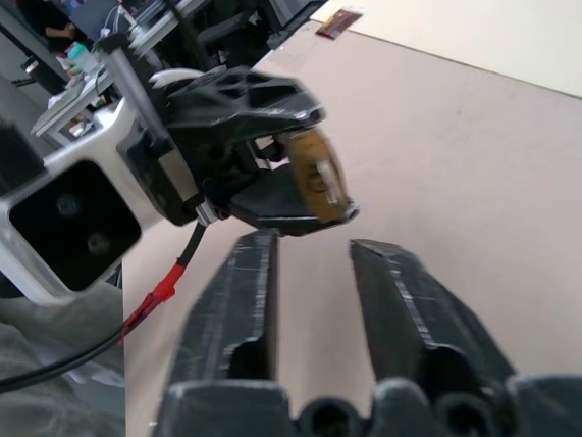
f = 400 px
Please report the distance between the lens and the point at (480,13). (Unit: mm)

Estimated at 390 millimeters.

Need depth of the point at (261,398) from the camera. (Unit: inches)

Its depth is about 2.2 inches.

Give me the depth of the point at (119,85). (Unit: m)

I'd say 0.143 meters.

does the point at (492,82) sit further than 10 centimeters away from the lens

Yes

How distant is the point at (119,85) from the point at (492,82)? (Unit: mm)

Looks like 283 millimeters.

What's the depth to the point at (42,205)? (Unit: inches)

5.5 inches, roughly.

